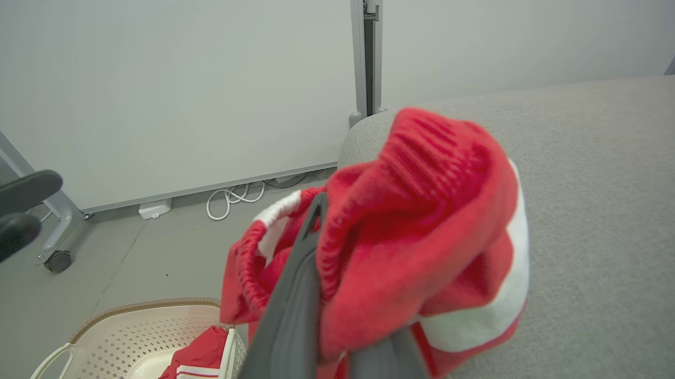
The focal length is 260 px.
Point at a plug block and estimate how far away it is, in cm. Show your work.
Pixel: (155, 208)
Opposite edges: (139, 212), (171, 206)
Apparent span = sqrt((171 - 139)**2 + (212 - 206)**2) = 33 px
Physical span ~ 10.1 cm
Depth = focal length * physical span / apparent span = 260 * 10.1 / 33 = 79.6 cm
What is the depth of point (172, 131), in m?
0.70
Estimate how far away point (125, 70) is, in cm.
59.0
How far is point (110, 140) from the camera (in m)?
0.68
